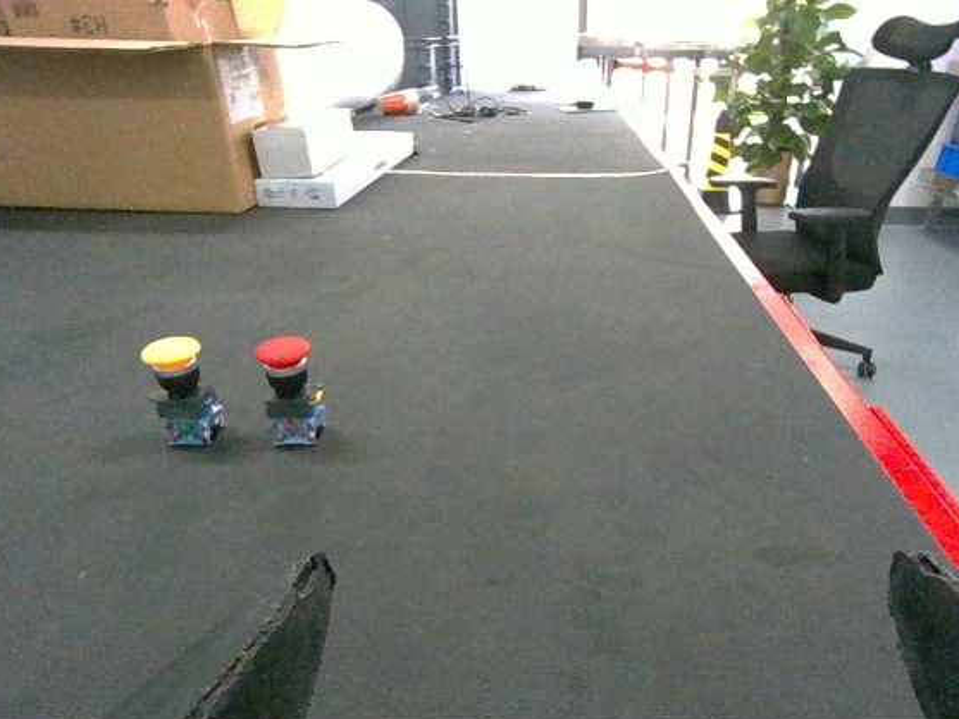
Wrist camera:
lateral correction for the red strip at column 951, row 525	right
the red strip at column 951, row 525 depth estimate	45.8 cm
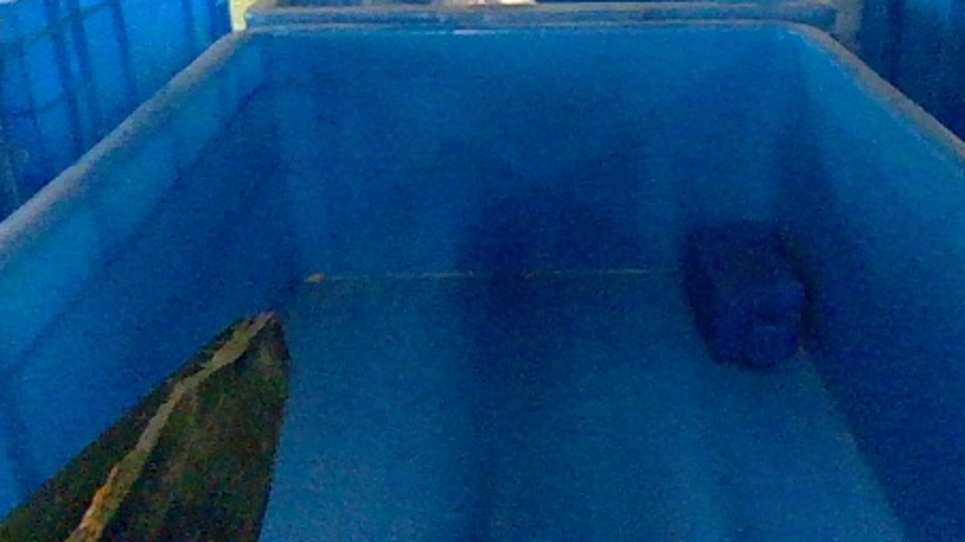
lateral correction for the large blue bin at column 434, row 323	left
the large blue bin at column 434, row 323 depth estimate	48.3 cm
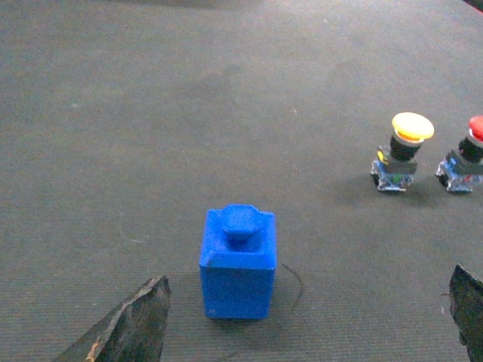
lateral correction for the yellow button at column 414, row 126	right
the yellow button at column 414, row 126 depth estimate	31.7 cm
